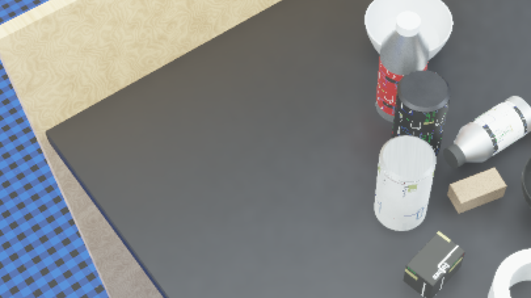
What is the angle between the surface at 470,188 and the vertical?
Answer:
90 deg
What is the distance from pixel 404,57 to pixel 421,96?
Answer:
59 mm
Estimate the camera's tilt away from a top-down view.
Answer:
35 deg
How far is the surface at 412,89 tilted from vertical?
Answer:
90 deg
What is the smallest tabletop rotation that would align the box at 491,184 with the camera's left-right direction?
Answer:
21 deg
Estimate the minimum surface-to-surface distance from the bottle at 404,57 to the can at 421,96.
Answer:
7 mm
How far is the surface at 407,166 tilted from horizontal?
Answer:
0 deg
